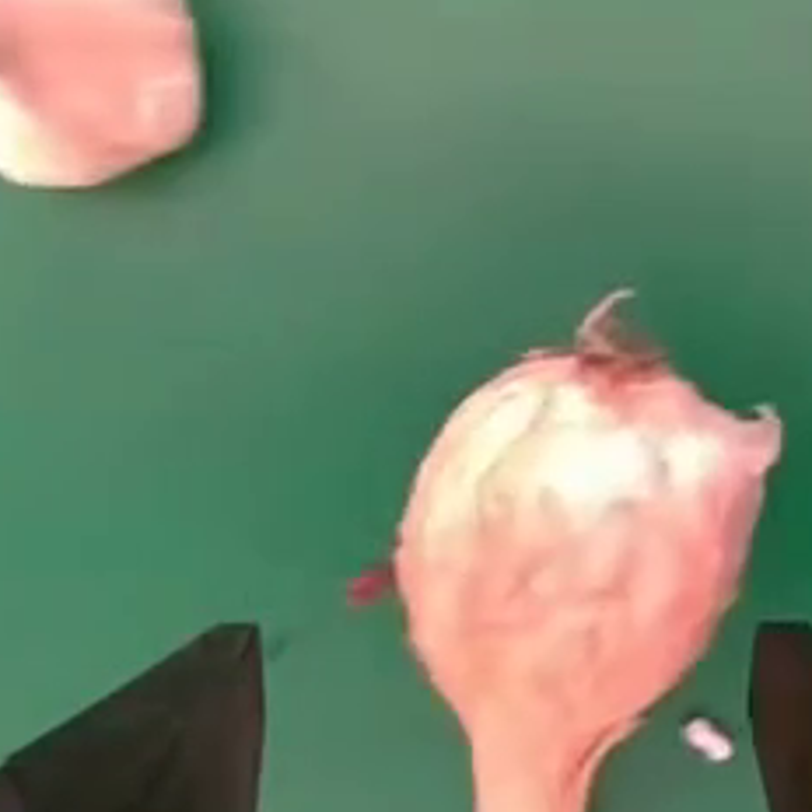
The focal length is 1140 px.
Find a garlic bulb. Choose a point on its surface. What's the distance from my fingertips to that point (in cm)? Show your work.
Where the fingertips would meet: pixel (519, 669), depth ≈ 10.9 cm
Garlic bulb: pixel (593, 477), depth ≈ 10.8 cm
Forward = object depth − fingertip depth = 10.8 − 10.9 = -0.1 cm
Right of the fingertips ≈ 0.7 cm
Down from the fingertips ≈ -1.8 cm
Distance = √(forward² + right² + down²) = √((-0.1)² + 0.7² + (-1.8)²) = 1.9 cm
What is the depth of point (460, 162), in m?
0.134
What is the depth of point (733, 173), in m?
0.129
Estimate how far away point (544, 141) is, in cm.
13.2
